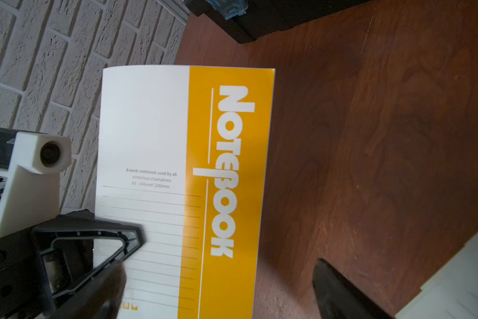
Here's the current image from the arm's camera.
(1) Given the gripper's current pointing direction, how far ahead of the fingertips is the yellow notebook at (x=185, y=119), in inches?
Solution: The fingertips would draw even with the yellow notebook at (x=185, y=119) after a forward move of 3.1 inches.
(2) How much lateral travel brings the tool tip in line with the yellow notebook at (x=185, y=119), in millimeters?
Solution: The TCP must translate sideways to align with the yellow notebook at (x=185, y=119), by 28 millimeters to the left.
